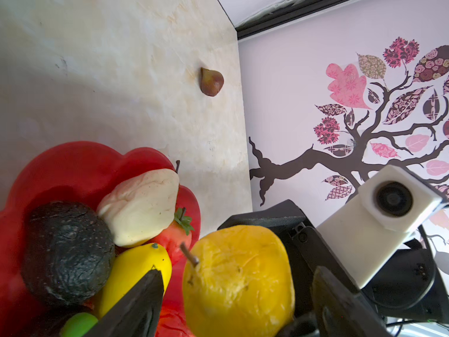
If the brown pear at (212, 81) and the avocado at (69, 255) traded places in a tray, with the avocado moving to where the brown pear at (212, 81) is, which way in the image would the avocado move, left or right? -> right
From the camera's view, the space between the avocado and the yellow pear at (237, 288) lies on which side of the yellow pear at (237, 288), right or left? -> left
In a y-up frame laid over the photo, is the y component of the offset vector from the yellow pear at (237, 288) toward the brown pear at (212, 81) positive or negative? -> positive
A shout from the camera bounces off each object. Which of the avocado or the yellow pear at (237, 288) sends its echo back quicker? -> the yellow pear
